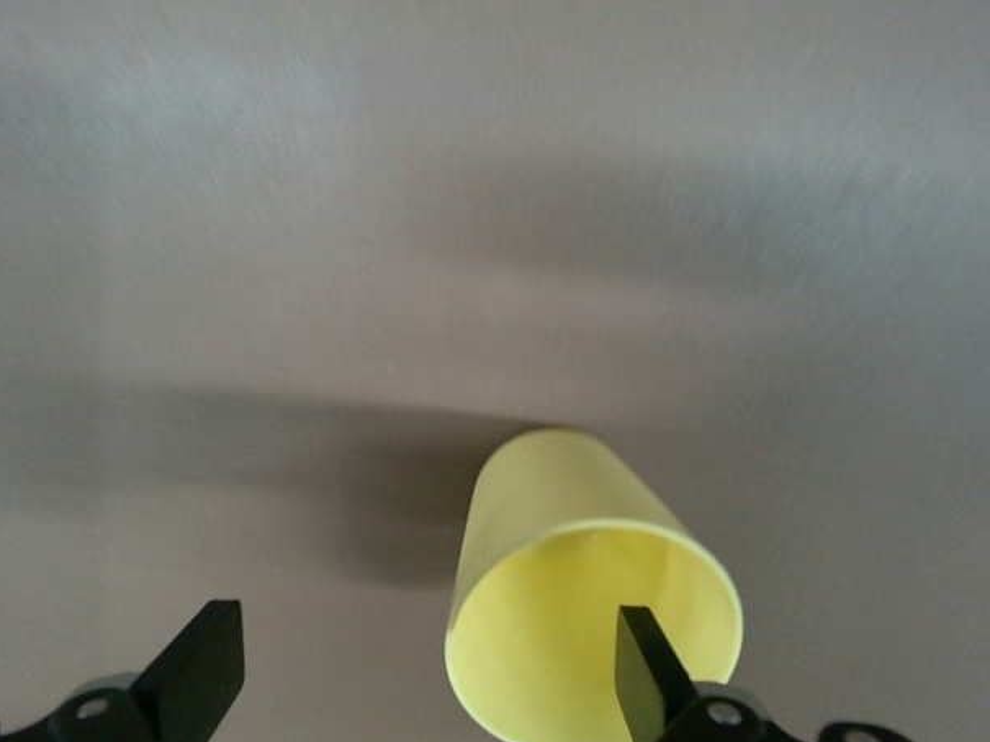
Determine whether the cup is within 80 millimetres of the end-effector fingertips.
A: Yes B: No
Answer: A
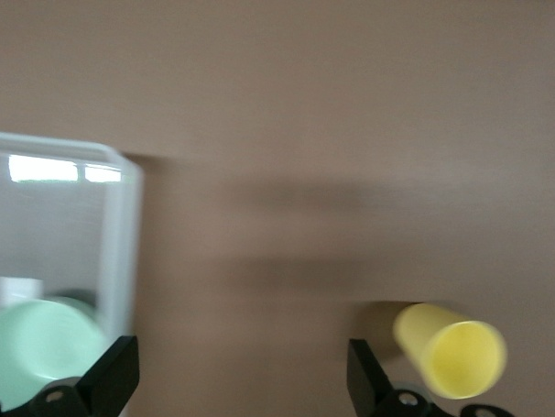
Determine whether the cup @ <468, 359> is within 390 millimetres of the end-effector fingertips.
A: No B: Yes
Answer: B
